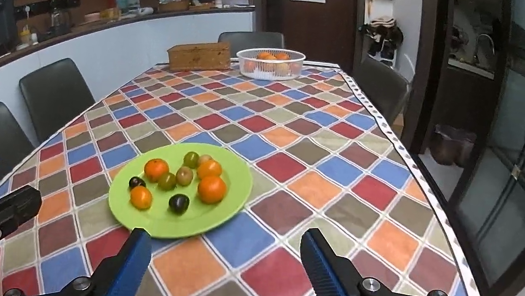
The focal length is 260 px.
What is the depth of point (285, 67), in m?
0.845
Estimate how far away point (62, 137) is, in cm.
58.8
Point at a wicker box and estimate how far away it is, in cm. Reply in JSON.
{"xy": [199, 55], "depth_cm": 99.3}
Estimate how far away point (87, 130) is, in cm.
61.4
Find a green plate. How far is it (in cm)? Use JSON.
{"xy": [159, 221], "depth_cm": 33.4}
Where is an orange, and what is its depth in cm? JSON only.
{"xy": [211, 190], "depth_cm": 35.0}
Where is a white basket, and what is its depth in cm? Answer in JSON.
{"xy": [255, 68], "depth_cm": 85.4}
